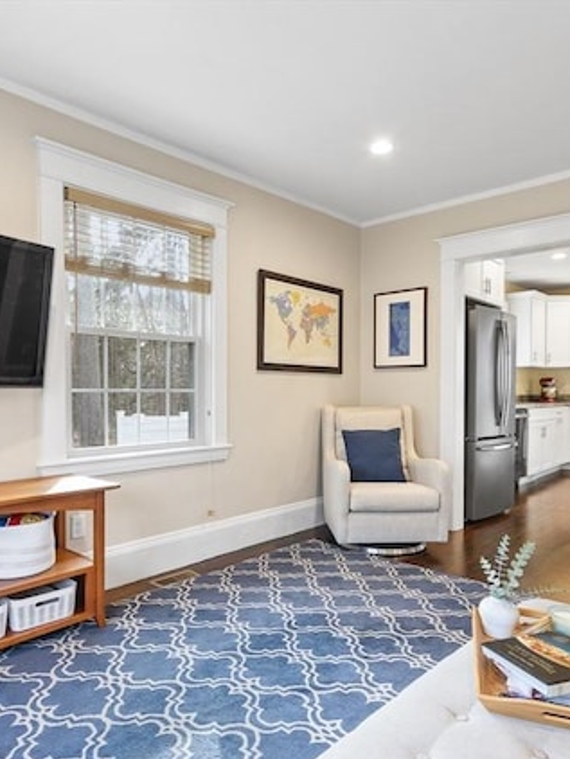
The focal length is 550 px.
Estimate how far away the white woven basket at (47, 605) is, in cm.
241.0
